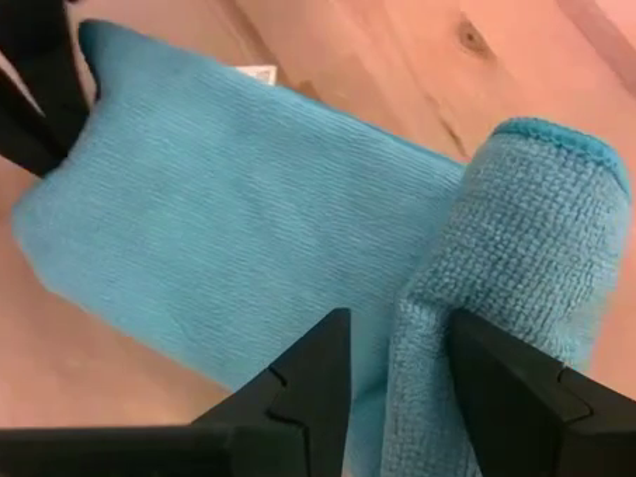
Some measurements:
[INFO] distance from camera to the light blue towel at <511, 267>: 0.10 meters
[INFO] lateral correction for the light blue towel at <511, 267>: Right
